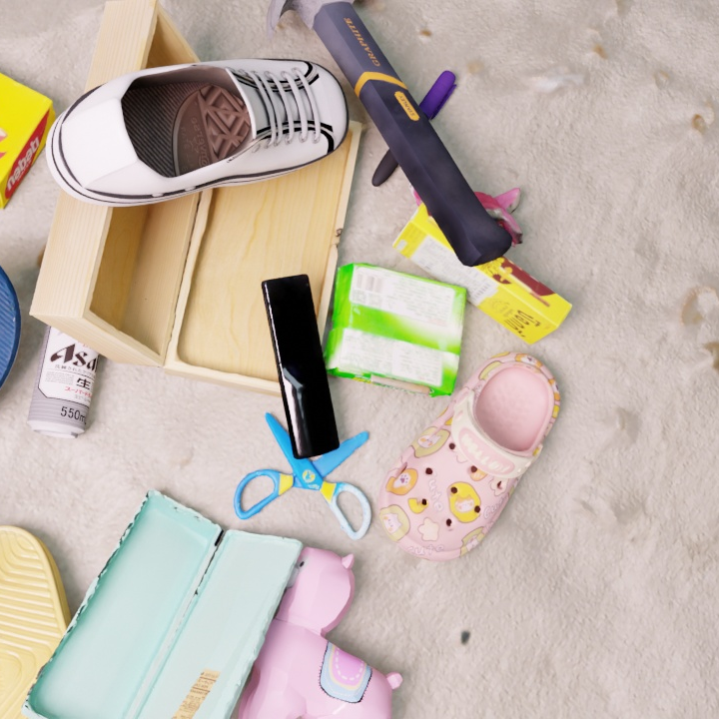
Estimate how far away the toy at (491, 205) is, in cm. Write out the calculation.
Edge pixels: (414, 199), (520, 195)
Real size parallel to the image plane ≈ 9.1 cm
Apparent size = √((520 - 414)² + (199 - 195)²) = 106 px
Focal length ≈ 920 px
Depth = focal length × real size / apparent size = 920 × 9.1 / 106 = 79.0 cm
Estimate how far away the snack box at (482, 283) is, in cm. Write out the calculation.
Edge pixels: (407, 223), (558, 327)
Real size parallel to the image plane ≈ 15.3 cm
Apparent size = √((558 - 407)² + (327 - 223)²) = 183 px
Depth = focal length × real size / apparent size = 920 × 15.3 / 183 = 76.9 cm
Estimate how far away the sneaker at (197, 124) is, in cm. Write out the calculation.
Edge pixels: (46, 159), (346, 98)
Real size parallel to the image plane ≈ 21.2 cm
Apparent size = √((346 - 46)² + (159 - 98)²) = 306 px
Depth = focal length × real size / apparent size = 920 × 21.2 / 306 = 63.7 cm
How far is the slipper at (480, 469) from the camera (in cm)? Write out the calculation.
Edge pixels: (546, 365), (402, 549)
Real size parallel to the image plane ≈ 18.4 cm
Apparent size = √((546 - 402)² + (549 - 365)²) = 234 px
Depth = focal length × real size / apparent size = 920 × 18.4 / 234 = 72.3 cm
